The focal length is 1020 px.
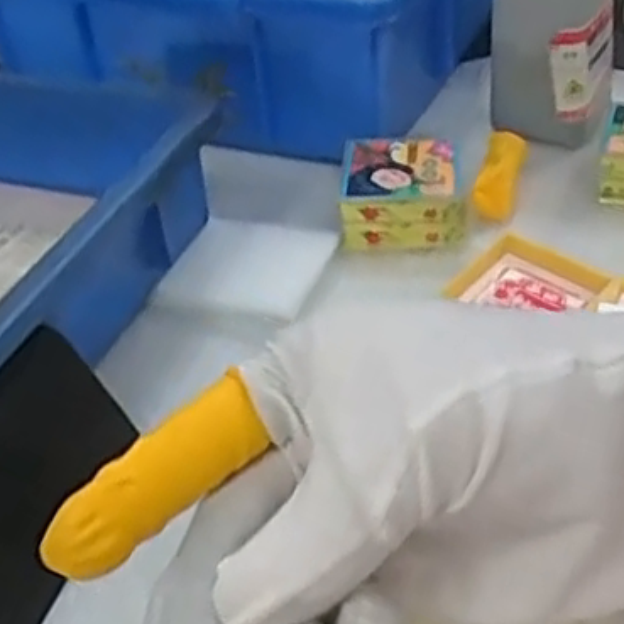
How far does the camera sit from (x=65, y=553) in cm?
22.4

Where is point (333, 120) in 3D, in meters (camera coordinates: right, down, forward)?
(0.011, -0.095, 0.504)

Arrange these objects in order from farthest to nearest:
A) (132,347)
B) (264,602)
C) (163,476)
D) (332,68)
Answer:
(332,68) > (132,347) > (163,476) > (264,602)

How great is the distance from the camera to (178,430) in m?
0.231

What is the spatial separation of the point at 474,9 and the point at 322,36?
0.139 m

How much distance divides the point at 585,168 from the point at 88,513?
35.1 centimetres

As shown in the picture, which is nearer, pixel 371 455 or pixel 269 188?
pixel 371 455

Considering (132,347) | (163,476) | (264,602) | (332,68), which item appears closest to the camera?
(264,602)

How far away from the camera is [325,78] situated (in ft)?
1.592

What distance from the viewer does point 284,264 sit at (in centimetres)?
44.2

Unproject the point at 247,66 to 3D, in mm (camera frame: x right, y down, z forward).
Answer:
(-32, -121, 496)

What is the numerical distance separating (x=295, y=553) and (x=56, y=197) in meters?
0.321

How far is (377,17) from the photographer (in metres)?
0.446

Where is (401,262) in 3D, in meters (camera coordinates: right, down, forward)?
(0.040, -0.022, 0.451)

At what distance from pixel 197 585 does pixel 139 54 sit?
0.361m

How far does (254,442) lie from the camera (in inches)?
9.34

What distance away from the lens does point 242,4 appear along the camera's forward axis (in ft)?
1.538

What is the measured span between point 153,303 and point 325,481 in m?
0.238

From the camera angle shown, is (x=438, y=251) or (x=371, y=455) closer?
(x=371, y=455)

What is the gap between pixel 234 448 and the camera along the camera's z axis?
0.235 m

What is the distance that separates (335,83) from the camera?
48.6 cm

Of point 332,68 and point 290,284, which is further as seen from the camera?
point 332,68

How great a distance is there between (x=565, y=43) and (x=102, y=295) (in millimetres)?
243
